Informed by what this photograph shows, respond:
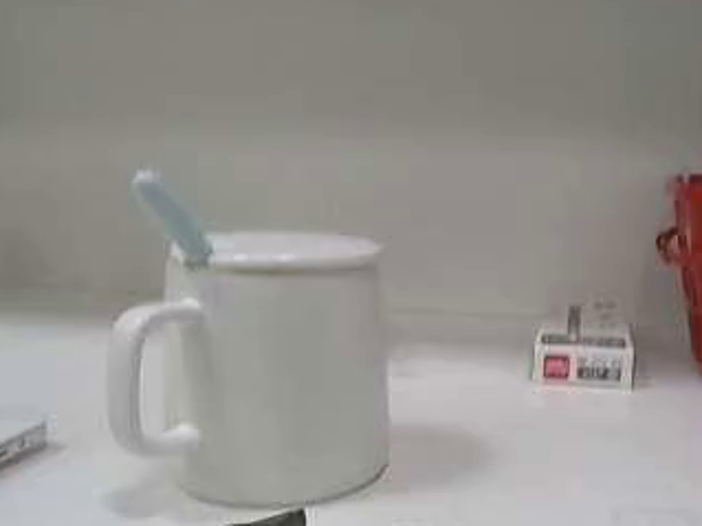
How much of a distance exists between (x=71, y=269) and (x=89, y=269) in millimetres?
17

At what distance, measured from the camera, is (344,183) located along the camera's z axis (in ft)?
2.249

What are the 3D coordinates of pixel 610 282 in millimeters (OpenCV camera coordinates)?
(194, 15, 629)

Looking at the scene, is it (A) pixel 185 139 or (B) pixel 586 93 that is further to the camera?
(A) pixel 185 139

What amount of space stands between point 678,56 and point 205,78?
361 millimetres

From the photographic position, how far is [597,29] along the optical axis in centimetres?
60.9

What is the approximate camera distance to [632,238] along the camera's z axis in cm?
62.0

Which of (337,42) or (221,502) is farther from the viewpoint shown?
(337,42)

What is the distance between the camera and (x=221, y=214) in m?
0.722

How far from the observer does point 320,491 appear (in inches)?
13.03

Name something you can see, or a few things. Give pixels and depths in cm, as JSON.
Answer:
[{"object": "white mug", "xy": [276, 364], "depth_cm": 32.1}]

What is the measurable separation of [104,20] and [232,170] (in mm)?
158

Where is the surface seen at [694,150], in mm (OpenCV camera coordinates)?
(245, -81, 599)

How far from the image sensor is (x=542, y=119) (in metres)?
0.629

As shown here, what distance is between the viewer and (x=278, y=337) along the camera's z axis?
0.319 meters

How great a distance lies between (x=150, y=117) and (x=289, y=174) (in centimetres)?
12.6

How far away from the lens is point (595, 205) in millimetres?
625
